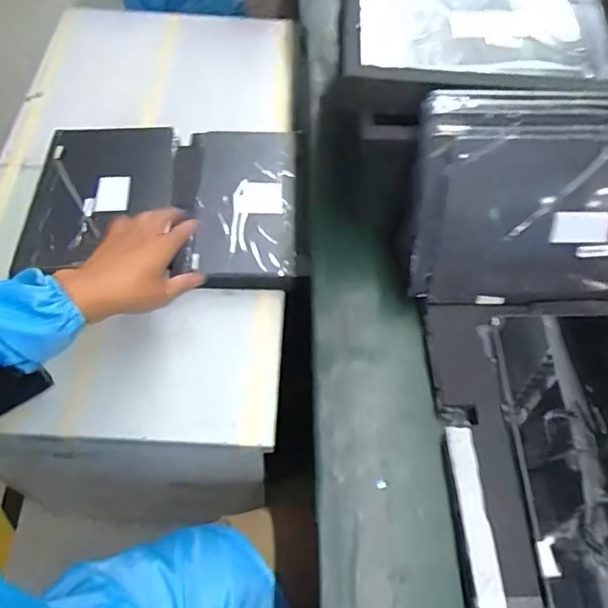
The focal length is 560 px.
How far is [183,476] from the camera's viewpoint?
2.606ft

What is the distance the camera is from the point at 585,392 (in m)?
0.509

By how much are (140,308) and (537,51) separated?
0.475 m

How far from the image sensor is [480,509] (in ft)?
1.552

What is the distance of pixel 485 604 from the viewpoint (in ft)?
1.420

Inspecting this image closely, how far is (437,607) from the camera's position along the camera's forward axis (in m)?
0.447

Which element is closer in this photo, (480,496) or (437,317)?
(480,496)

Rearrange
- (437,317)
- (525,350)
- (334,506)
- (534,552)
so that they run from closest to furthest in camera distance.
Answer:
(534,552), (334,506), (437,317), (525,350)

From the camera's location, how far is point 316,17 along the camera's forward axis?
816mm

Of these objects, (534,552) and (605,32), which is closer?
(534,552)

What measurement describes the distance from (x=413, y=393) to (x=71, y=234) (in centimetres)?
47.5

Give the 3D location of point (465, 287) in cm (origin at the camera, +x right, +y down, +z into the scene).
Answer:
(16.0, -1.7, 56.0)

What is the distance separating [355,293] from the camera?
1.930 ft

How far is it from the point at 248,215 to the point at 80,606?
0.488 m

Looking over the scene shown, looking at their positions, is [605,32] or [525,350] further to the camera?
[525,350]

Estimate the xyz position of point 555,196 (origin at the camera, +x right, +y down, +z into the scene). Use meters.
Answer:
(0.225, -0.096, 0.504)

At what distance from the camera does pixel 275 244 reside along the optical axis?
0.732 metres

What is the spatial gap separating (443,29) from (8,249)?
2.187ft

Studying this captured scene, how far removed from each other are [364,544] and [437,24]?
510 millimetres

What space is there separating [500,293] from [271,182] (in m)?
0.363

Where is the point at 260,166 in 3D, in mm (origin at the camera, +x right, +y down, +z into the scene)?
(-61, -192, 788)

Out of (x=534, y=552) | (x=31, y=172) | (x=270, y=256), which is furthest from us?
(x=31, y=172)

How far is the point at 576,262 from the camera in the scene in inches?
21.19
